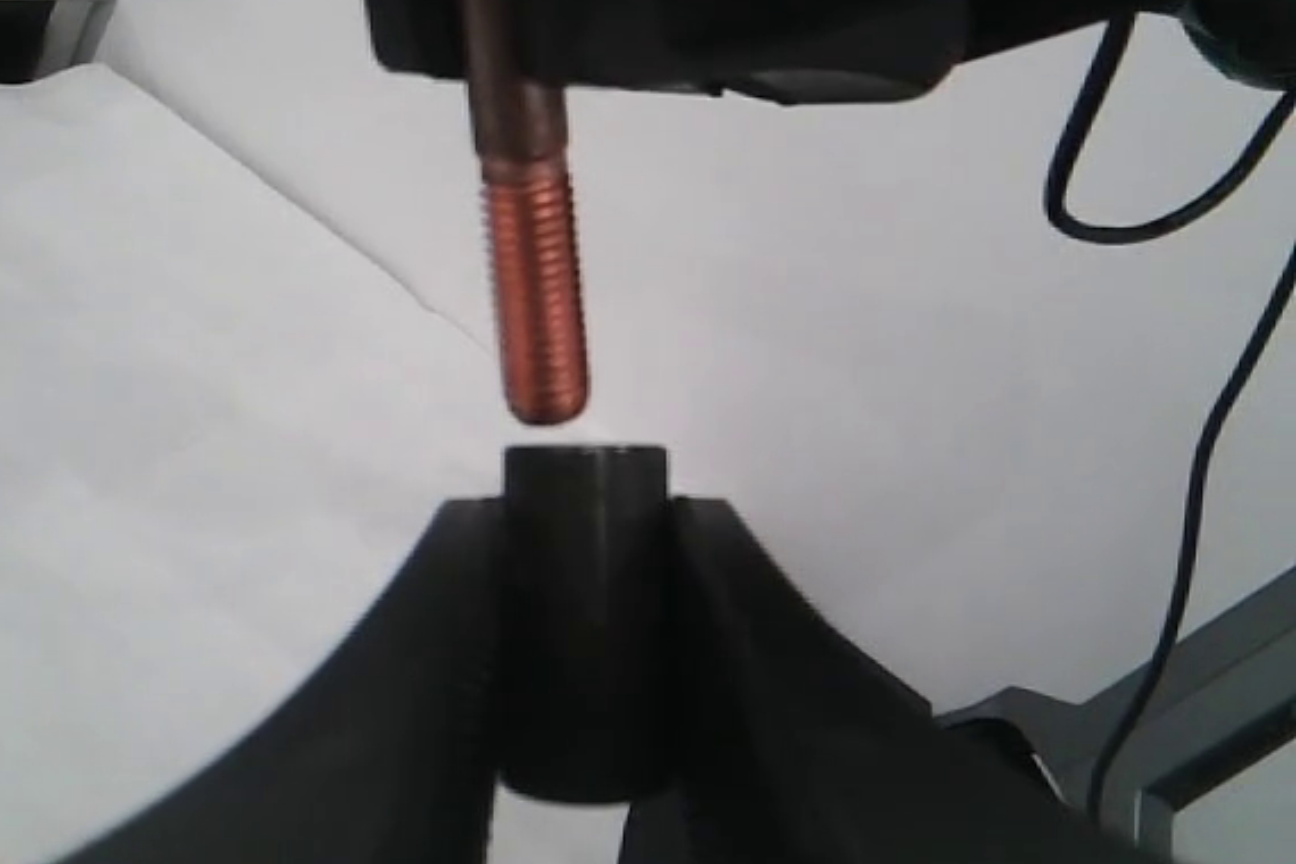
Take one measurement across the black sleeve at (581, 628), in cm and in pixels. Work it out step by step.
Real size ≈ 3.2 cm
Edges: (578, 803), (586, 446)
Size in the image = √((586 - 578)² + (803 - 446)²) = 357 px
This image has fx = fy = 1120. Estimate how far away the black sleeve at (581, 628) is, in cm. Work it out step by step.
Distance = focal length · real size / size in the image = 1120 · 3.2 / 357 = 10.0 cm
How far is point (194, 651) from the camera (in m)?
0.484
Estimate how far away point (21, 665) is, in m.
0.437
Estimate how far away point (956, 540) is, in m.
0.787
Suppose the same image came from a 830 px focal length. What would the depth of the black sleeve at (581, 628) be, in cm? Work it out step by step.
Distance = focal length · real size / size in the image = 830 · 3.2 / 357 = 7.4 cm
